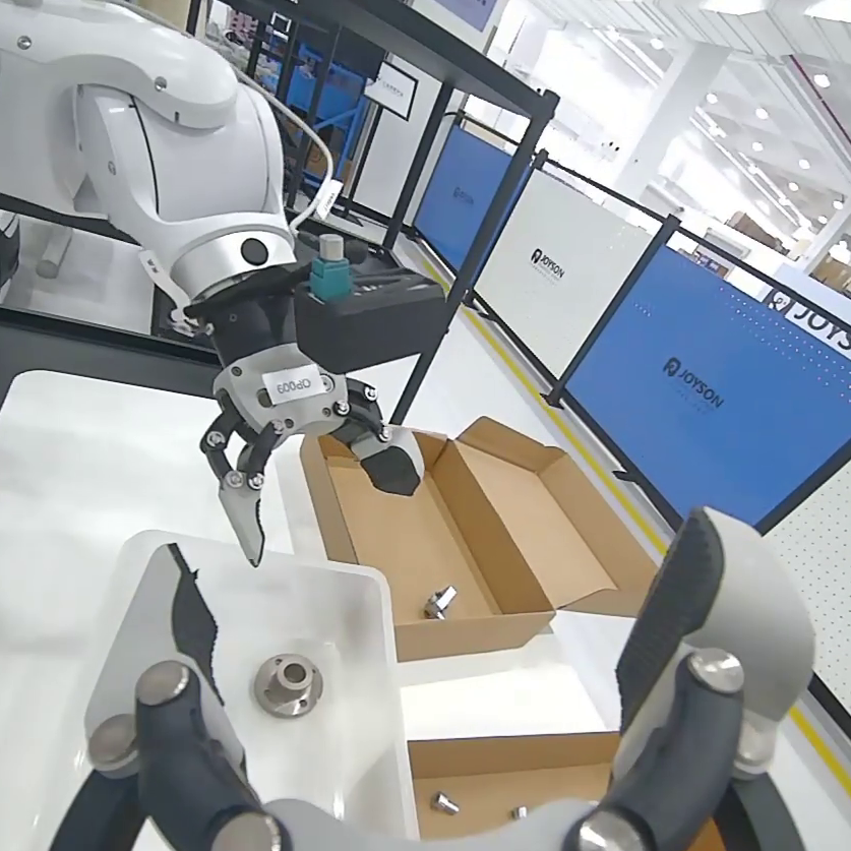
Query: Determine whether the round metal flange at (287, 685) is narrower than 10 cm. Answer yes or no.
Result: Yes.
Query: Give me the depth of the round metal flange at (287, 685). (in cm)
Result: About 38.1 cm.
